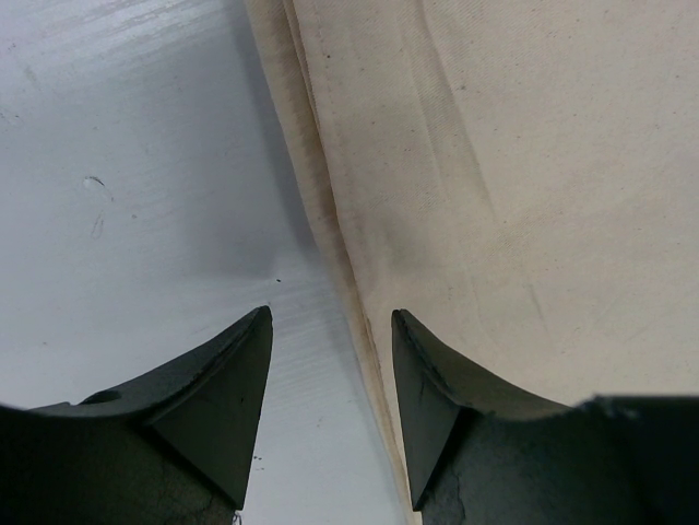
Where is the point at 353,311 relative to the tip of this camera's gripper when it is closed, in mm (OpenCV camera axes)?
(8, 1, 31)

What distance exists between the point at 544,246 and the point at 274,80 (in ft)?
0.409

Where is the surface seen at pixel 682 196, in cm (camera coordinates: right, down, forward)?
(13.8, -2.9, 17.5)

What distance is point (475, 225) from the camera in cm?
16.6

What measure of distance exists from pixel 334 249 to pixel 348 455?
13.6cm

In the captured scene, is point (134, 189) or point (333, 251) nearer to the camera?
point (134, 189)

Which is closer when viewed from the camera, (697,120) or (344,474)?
(697,120)

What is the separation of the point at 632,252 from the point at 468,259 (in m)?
0.079

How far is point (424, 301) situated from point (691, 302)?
0.145 metres

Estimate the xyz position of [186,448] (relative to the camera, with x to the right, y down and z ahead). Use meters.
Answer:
(-0.027, 0.031, 0.073)

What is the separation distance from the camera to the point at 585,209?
0.171 metres

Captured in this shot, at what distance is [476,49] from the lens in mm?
129

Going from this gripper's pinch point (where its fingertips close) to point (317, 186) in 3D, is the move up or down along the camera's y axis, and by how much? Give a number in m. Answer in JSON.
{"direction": "up", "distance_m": 0.045}

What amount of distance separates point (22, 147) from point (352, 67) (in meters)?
0.099

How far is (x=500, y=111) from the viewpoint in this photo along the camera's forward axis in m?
0.141

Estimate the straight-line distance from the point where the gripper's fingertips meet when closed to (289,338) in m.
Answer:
0.041

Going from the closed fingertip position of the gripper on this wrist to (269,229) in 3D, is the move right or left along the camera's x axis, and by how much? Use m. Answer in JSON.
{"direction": "left", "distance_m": 0.023}

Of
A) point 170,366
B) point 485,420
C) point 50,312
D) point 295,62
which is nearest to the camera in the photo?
point 485,420

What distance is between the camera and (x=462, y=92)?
136 millimetres

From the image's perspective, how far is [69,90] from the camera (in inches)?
4.61

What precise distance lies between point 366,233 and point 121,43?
0.309ft

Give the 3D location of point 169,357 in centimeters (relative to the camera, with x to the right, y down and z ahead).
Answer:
(-7.4, 3.7, 17.7)

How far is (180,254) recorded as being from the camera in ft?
0.497

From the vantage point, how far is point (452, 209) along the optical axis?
6.31 inches

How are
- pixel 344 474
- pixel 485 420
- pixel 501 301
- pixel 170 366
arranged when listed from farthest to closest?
pixel 344 474 → pixel 501 301 → pixel 170 366 → pixel 485 420

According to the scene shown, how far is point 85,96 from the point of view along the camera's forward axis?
0.119m

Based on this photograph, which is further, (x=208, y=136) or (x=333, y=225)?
(x=333, y=225)
